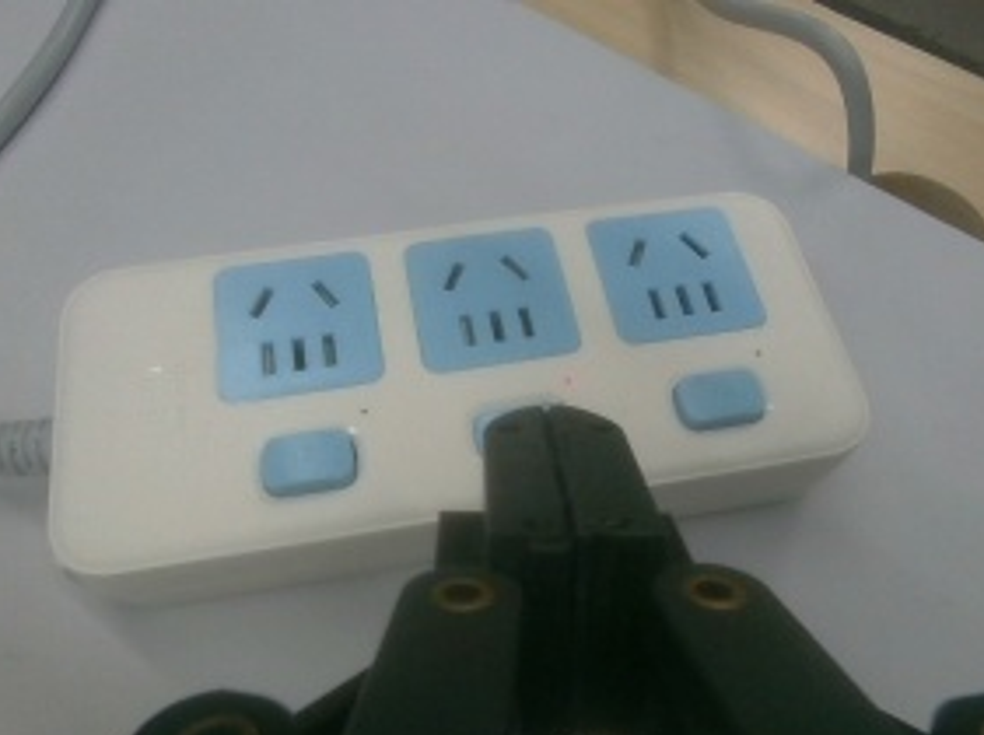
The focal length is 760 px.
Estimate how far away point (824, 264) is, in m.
0.21
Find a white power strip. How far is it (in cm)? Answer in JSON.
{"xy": [285, 379], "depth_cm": 15.5}
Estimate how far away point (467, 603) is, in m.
0.07
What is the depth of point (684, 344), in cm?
16.2
